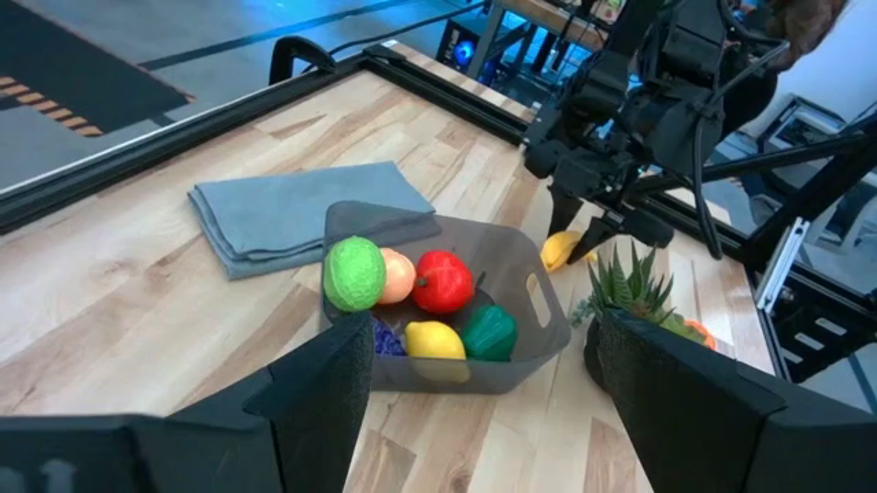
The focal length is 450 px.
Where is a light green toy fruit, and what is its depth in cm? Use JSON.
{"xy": [354, 274], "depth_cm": 32.7}
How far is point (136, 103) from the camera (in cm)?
186.9
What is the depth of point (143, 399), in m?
0.290
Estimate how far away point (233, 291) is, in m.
0.371
